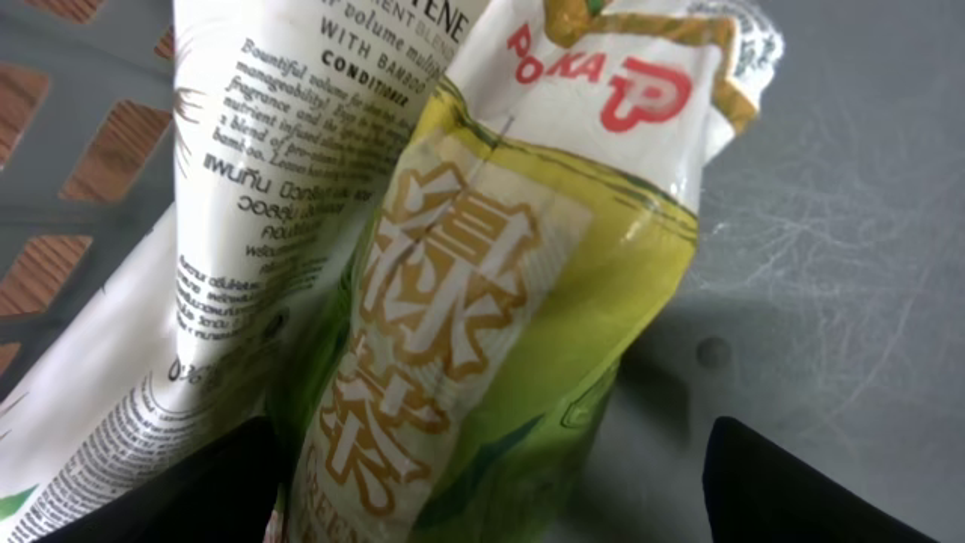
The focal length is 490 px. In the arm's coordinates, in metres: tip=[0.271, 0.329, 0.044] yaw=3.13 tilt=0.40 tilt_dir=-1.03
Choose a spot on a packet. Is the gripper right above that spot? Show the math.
Packet: pixel (523, 251)
Going straight down, the gripper lands at: (479, 446)
Offset right in the picture ~ 0.013 m
Offset up in the picture ~ 0.041 m
Picture right, in the arm's axes = (cos(yaw), sin(yaw)) = (cos(3.13), sin(3.13)) = (-1.000, 0.012)
Picture up, in the arm's axes = (-sin(yaw), cos(yaw)) = (-0.012, -1.000)
Move = offset right * picture right + offset up * picture up = 0.013 * (-1.000, 0.012) + 0.041 * (-0.012, -1.000) = (-0.013, -0.041) m
Target = tip + move = (0.271, 0.329) + (-0.013, -0.041) = (0.258, 0.288) m
Length of the move = sqrt((-0.013)**2 + (-0.041)**2) = 0.043 m
Lined up (within 0.02 m)? 0.043 >= 0.02, so no
